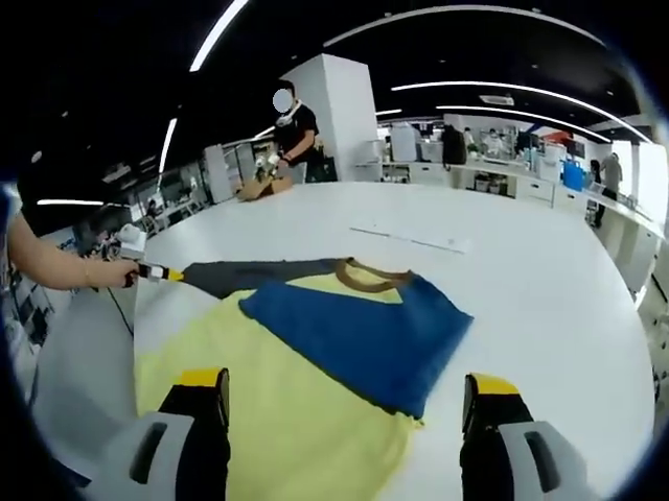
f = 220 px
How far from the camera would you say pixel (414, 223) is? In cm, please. 53.3
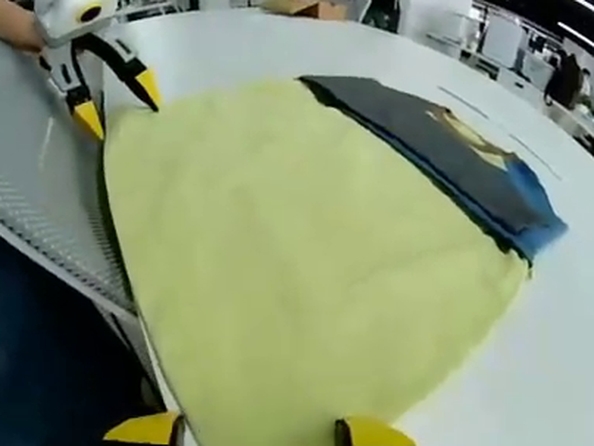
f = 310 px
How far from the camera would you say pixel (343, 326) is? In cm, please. 13.9
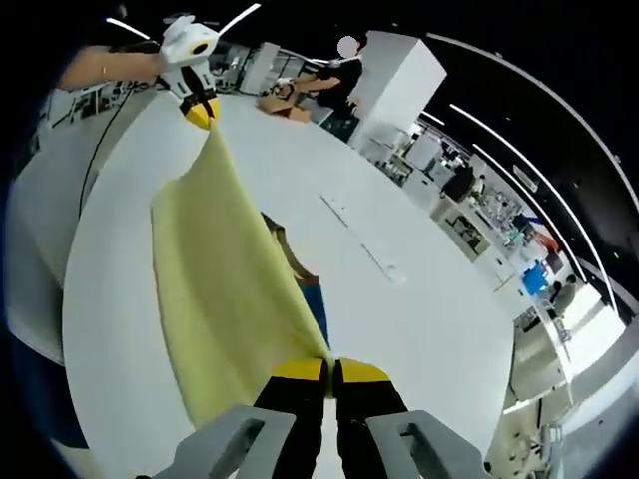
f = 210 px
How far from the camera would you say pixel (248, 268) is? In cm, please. 15.4
